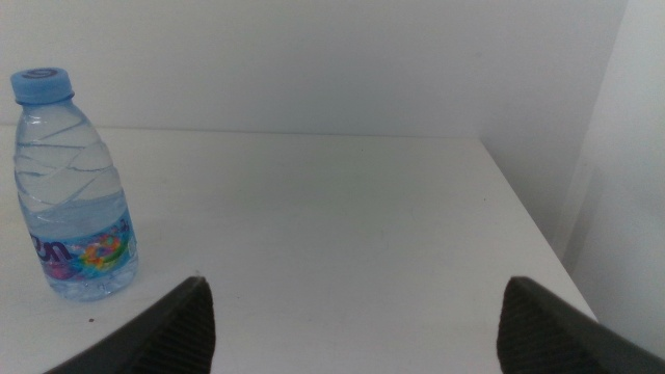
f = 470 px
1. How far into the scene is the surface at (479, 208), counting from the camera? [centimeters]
Approximately 49.1 centimeters.
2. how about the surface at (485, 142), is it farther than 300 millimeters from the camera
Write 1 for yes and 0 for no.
1
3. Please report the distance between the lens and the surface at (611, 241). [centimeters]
Approximately 58.8 centimeters.
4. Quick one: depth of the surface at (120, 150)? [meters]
Approximately 0.590 meters.
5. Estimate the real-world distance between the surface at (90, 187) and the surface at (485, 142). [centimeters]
Approximately 51.5 centimeters.
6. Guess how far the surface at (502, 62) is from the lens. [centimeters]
Approximately 60.1 centimeters.
